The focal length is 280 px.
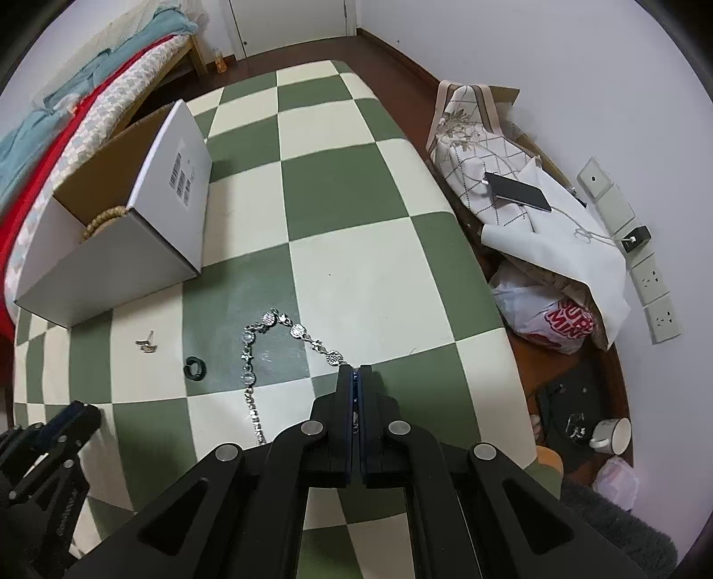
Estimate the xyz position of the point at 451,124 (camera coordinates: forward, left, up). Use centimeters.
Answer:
(49.7, -21.7, 40.3)

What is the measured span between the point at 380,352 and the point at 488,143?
65.1 cm

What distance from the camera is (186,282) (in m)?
0.153

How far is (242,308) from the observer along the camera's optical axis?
145 mm

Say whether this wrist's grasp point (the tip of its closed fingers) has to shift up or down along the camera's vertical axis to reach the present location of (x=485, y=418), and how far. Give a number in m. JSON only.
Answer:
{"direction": "down", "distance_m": 0.022}

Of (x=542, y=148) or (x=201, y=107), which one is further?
(x=542, y=148)

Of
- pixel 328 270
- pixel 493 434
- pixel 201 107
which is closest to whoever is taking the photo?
pixel 493 434

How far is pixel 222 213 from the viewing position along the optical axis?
0.170m

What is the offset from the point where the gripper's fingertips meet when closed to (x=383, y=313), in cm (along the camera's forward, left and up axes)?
(1.1, -1.4, 3.1)

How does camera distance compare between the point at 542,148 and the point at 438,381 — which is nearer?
the point at 438,381

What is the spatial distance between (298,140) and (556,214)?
0.535m

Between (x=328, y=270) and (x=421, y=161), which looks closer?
(x=328, y=270)

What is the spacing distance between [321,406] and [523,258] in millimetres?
448

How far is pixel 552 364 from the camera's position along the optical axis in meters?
0.525

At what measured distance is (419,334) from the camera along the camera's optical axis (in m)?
0.136

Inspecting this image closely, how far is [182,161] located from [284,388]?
155mm

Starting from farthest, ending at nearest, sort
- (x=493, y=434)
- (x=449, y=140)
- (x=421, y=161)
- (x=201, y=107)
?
(x=449, y=140) > (x=201, y=107) > (x=421, y=161) > (x=493, y=434)

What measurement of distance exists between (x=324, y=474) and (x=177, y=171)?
0.574ft

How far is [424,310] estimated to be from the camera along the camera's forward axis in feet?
0.460

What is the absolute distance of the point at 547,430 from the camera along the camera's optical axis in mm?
461

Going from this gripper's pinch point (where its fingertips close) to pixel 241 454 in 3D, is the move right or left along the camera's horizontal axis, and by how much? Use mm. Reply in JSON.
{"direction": "left", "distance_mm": 33}

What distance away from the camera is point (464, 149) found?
497 millimetres

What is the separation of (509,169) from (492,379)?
1.909 ft

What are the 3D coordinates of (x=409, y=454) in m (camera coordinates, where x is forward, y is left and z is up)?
(0.067, -0.015, -0.042)

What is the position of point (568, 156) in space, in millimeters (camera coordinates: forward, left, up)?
(457, -537, 365)

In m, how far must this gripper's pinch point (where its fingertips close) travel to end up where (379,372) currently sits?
0.012

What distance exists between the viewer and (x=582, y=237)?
0.381 metres
